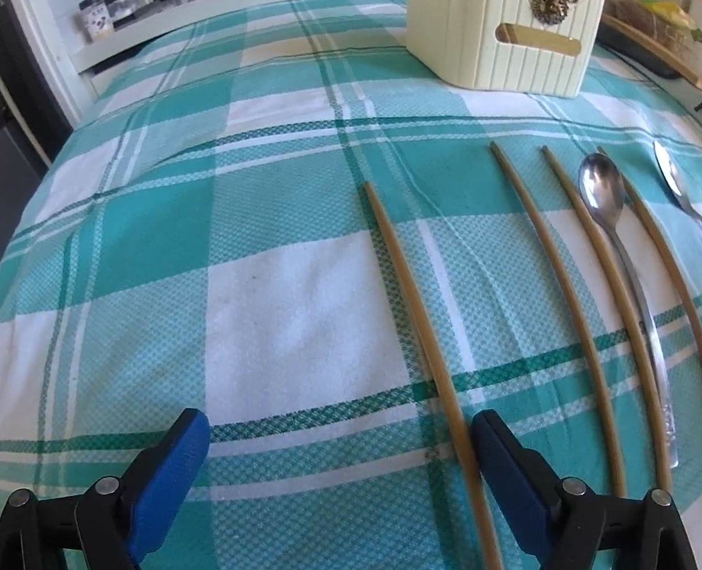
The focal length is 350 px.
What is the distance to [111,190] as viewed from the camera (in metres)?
0.196

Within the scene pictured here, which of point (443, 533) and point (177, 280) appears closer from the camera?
point (443, 533)

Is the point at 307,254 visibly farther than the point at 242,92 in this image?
No

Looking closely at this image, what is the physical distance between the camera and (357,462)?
0.105m

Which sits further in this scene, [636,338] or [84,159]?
[84,159]

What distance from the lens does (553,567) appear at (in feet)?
0.133

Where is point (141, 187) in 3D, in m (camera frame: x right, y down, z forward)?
(-0.132, -0.065, 0.188)

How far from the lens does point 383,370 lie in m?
0.123

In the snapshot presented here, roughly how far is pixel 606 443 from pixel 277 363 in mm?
137

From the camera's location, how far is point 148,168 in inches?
8.00

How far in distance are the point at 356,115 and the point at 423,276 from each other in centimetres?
13.6

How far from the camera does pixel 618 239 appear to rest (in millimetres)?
155

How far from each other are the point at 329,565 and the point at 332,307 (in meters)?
0.097

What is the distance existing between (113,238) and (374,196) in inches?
5.86

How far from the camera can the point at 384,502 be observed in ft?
0.317

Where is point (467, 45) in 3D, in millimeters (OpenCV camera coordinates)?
(92, -189, 215)

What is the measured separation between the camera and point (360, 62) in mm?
280
